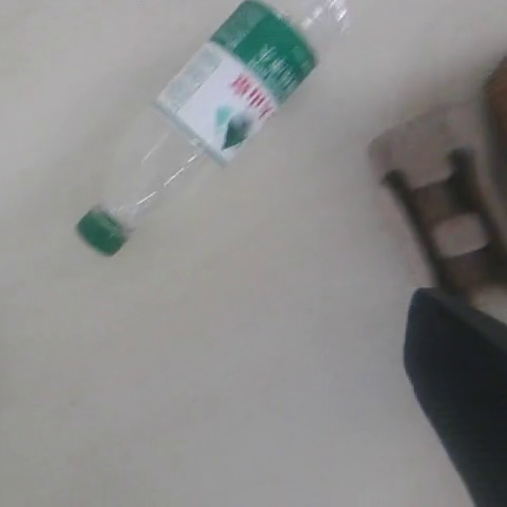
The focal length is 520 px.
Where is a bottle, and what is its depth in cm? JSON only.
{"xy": [256, 60], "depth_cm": 31.1}
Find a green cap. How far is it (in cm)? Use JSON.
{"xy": [98, 227], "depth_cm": 34.3}
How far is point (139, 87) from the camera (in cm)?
38.9
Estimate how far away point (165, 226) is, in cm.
37.9
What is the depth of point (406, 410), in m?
0.342
